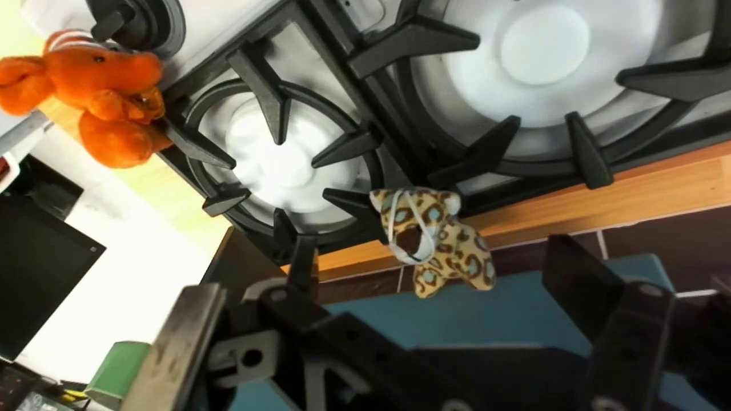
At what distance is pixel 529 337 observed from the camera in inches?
7.30

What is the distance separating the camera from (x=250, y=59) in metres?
0.184

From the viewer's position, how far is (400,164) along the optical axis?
0.698ft

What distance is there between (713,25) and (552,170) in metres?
0.071

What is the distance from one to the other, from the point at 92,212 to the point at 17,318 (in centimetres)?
34.3

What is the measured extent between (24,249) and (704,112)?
1.423 m

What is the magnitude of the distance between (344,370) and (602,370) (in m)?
0.048

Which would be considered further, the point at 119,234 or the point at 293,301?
the point at 119,234

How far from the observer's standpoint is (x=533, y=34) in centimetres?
15.9

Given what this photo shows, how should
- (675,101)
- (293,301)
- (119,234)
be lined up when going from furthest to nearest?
(119,234) > (675,101) > (293,301)

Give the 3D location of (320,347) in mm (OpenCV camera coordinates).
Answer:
(-10, 31, 90)

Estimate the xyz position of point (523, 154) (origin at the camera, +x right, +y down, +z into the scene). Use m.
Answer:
(0.073, -0.023, 0.192)

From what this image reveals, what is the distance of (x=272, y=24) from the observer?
180 millimetres

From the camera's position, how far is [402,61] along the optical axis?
17.0cm

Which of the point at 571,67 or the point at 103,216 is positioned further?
the point at 103,216

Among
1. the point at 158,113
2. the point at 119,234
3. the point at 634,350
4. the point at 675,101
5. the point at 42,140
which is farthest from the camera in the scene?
the point at 119,234

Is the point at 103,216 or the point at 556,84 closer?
the point at 556,84

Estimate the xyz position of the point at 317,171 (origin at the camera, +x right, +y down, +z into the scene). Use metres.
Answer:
(-0.026, -0.019, 0.230)

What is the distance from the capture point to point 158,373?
0.269 feet

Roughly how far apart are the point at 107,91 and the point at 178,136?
0.040 m

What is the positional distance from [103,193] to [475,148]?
4.301 feet

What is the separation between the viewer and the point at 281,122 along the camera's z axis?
0.202 metres

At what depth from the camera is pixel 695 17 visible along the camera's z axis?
0.474ft
